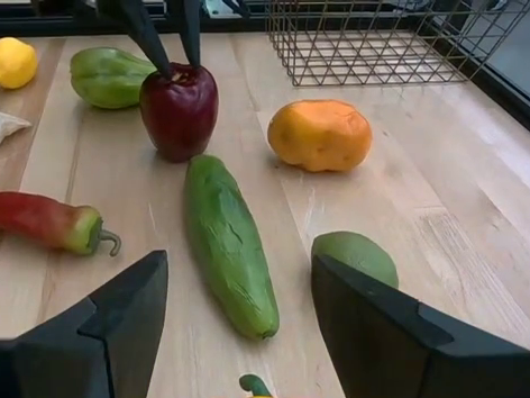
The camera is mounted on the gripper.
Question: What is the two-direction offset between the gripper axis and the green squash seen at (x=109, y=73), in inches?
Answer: Move 4.5 inches to the left and 2.0 inches up.

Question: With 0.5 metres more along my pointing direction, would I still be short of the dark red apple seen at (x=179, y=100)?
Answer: No.

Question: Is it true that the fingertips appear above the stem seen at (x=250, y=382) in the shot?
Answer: Yes.

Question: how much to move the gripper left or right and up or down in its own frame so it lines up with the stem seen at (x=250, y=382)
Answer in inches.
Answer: To center the stem seen at (x=250, y=382) on the tool axis, the gripper moves 0.4 inches to the right and 3.7 inches down.

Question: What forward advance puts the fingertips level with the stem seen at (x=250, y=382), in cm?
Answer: 4.6 centimetres from the fingertips.

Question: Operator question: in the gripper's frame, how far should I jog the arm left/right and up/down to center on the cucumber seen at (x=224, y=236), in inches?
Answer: The in-plane displacement from the gripper axis to the cucumber seen at (x=224, y=236) amounts to 0.1 inches to the left and 2.0 inches down.

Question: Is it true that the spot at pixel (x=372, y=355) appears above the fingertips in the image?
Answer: No.

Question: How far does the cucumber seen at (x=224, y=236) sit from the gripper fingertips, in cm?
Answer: Approximately 13.6 centimetres.

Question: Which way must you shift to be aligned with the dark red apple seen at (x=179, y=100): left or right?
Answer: Pretty sure it's left.

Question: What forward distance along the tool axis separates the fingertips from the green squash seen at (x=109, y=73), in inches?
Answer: I'd say 11.7 inches.

